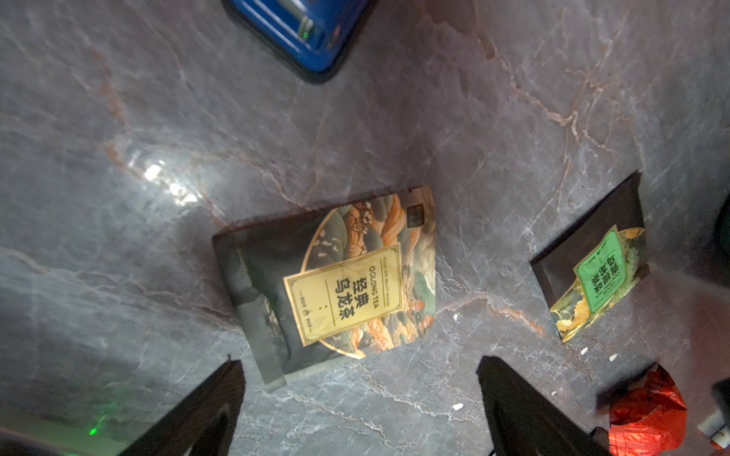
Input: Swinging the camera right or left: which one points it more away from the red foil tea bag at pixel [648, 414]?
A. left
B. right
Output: A.
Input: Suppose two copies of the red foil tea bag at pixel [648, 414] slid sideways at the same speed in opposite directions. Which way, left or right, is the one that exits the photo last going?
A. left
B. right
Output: A.
